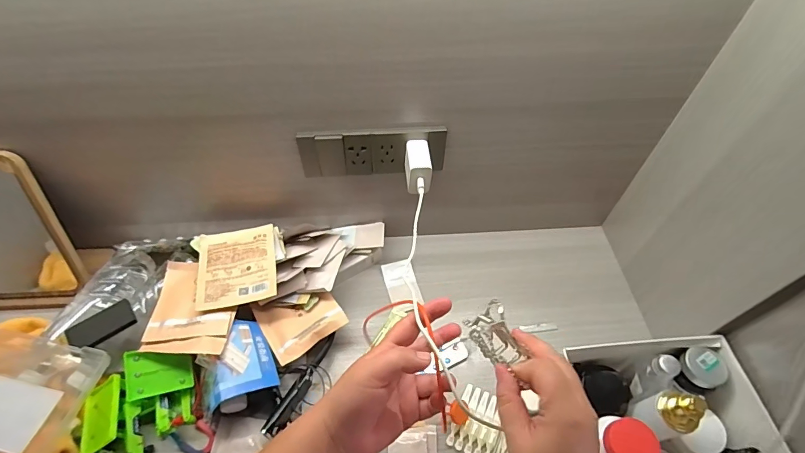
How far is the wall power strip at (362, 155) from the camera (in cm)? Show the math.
Endpoints: (299, 157), (445, 149)
Real size: about 19.8 cm
Size in the image = sqrt((445 - 299)^2 + (157 - 149)^2) = 146 px
Focal length: about 410 px
Depth = focal length * real size / size in the image = 410 * 19.8 / 146 = 55.6 cm
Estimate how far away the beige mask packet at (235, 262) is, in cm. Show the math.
Endpoints: (235, 231), (235, 306)
Real size: about 10.8 cm
Size in the image = 306 - 231 = 75 px
Depth = focal length * real size / size in the image = 410 * 10.8 / 75 = 59.0 cm
